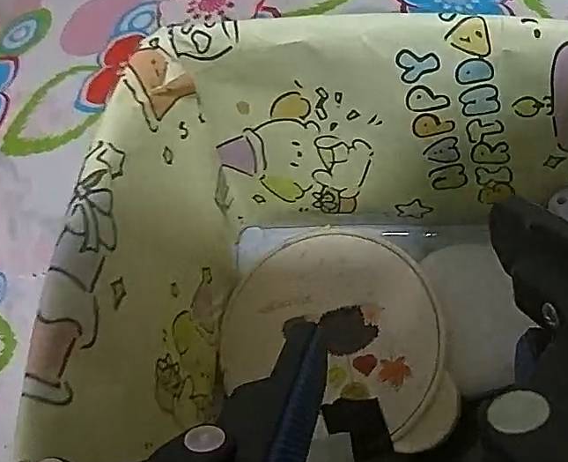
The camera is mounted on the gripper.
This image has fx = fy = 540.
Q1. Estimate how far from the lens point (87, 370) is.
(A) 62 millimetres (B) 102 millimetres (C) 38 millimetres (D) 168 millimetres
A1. (B) 102 millimetres

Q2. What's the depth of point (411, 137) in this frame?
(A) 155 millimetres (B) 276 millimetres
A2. (A) 155 millimetres

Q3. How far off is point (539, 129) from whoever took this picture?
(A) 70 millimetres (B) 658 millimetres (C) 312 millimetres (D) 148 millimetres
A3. (D) 148 millimetres

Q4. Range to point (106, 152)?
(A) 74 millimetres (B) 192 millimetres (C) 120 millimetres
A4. (C) 120 millimetres

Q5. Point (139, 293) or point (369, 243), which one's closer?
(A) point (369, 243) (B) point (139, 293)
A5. (B) point (139, 293)

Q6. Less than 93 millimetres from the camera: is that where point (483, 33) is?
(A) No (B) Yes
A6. (A) No

